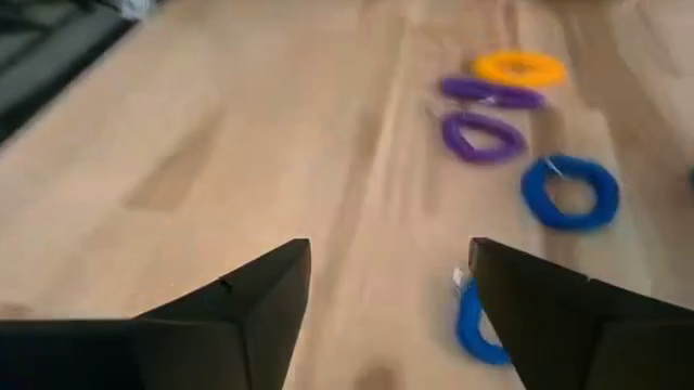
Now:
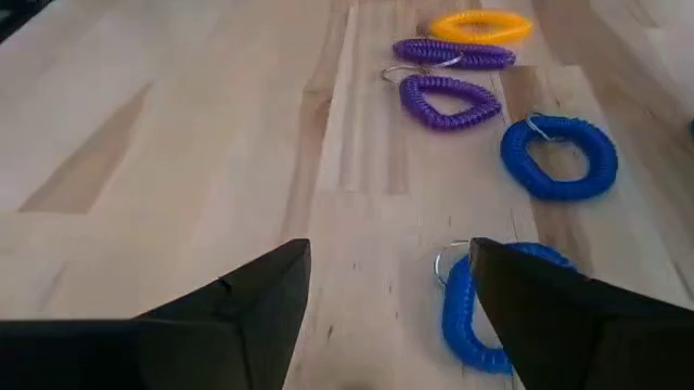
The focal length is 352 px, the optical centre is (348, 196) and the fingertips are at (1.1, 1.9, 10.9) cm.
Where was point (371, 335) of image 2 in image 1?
[398, 332]
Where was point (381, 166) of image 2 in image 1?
[418, 191]
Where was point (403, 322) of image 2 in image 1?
[422, 323]
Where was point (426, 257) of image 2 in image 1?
[447, 270]
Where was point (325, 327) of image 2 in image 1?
[359, 325]
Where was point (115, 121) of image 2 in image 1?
[194, 136]
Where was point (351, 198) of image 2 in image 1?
[391, 217]
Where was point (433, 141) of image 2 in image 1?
[465, 172]
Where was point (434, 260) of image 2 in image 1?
[452, 273]
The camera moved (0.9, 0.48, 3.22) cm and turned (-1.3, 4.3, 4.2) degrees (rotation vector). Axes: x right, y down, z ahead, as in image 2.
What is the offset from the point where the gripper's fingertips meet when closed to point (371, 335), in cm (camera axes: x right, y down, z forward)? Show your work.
Same point in image 1: (398, 332)
Lens distortion: small
Corrected for the turn = (398, 332) rotated by (1.3, -4.3, -4.2) degrees = (380, 319)
Parallax in y = 319 - 335 = -16 px
Pixels from centre = 319 - 196 = 123 px
Depth = (focal length * move down - pixels from centre * move ahead) / parallax = (352 * 0.48 - 123 * 3.22) / (-16) = (168.96 - 396.06) / (-16) = -227.1 / (-16) = 14.2 cm
Right of the camera = (x - centre x) * depth / focal length = (371 - 348) * 14.2 / 352 = 0.9 cm
Down from the camera = (y - centre y) * depth / focal length = (335 - 196) * 14.2 / 352 = 5.6 cm
Offset = (right, down, depth) - fingertips = (0.9, 5.6, 14.2) - (1.1, 1.9, 10.9) = (-0.2, 3.7, 3.3) cm
Between the fingers? no
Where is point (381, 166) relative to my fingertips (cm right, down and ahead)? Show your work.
Same point in image 1: (418, 191)
Lens distortion: small
Corrected for the turn = (418, 191) rotated by (1.3, -4.3, -4.2) degrees = (390, 179)
Parallax in y = 179 - 166 = 13 px
Pixels from centre = 179 - 196 = -17 px
Depth = (focal length * move down - pixels from centre * move ahead) / parallax = (352 * 0.48 - (-17) * 3.22) / 13 = (168.96 - (-54.74)) / 13 = 223.7 / 13 = 17.2 cm
Right of the camera = (x - centre x) * depth / focal length = (381 - 348) * 17.2 / 352 = 1.6 cm
Down from the camera = (y - centre y) * depth / focal length = (166 - 196) * 17.2 / 352 = -1.5 cm
Offset = (right, down, depth) - fingertips = (1.6, -1.5, 17.2) - (1.1, 1.9, 10.9) = (0.5, -3.4, 6.3) cm
Between the fingers? no
